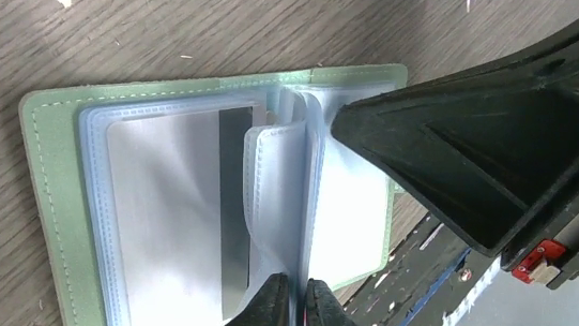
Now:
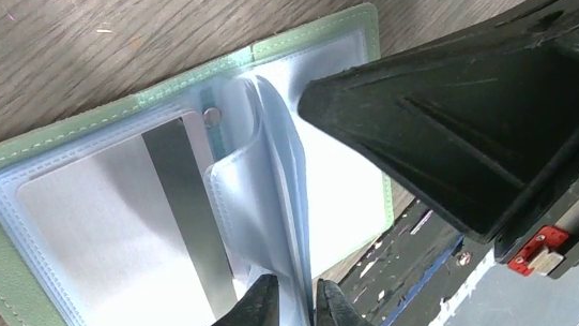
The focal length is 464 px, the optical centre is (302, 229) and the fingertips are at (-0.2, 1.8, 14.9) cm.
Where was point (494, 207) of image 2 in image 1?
[501, 225]
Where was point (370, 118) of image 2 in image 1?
[395, 141]
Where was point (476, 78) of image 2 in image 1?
[489, 112]
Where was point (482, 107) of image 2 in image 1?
[493, 137]
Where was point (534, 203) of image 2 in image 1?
[536, 222]
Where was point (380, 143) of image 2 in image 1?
[402, 163]
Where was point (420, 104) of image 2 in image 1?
[439, 131]
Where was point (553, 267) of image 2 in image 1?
[551, 279]
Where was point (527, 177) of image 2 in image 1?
[530, 200]
